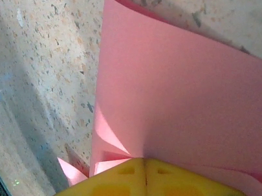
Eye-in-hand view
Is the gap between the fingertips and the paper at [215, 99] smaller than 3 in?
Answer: Yes
